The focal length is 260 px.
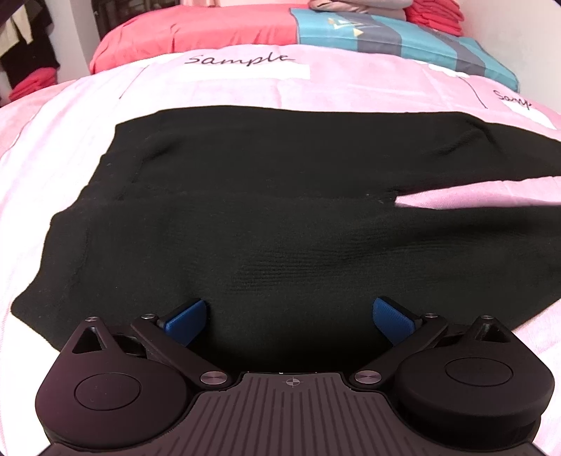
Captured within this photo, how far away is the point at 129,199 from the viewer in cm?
19.3

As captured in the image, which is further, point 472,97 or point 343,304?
point 472,97

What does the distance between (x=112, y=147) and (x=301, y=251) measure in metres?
0.25

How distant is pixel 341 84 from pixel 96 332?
1.236 ft

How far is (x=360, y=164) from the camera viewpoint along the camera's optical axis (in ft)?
0.75

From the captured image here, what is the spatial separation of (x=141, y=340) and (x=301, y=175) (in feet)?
0.58

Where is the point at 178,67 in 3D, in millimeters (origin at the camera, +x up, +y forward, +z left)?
(273, 325, 179)

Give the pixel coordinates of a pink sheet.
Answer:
(41, 154)

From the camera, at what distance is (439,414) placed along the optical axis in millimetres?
42

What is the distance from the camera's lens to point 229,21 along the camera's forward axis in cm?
66.9

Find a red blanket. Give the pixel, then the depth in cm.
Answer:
(196, 31), 62.9 cm

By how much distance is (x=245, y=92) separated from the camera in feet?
0.97

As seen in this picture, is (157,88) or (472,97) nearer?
(157,88)

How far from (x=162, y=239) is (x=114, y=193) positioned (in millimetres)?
101

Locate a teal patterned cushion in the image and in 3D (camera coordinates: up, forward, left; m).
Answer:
(385,31), at (0.739, 0.671, -0.341)

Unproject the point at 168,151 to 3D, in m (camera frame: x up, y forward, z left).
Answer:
(0.085, 0.226, 0.119)

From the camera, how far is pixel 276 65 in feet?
1.09

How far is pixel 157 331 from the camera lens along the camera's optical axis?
8.5 cm

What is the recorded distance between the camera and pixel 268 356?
0.405 feet

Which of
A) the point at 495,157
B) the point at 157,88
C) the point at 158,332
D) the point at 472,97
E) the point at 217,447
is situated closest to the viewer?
the point at 217,447
